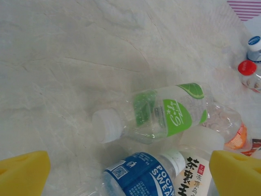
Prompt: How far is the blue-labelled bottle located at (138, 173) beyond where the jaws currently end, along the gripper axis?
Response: Approximately 0.035 metres.

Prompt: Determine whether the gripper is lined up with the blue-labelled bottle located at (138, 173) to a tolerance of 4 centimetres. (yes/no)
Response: No.

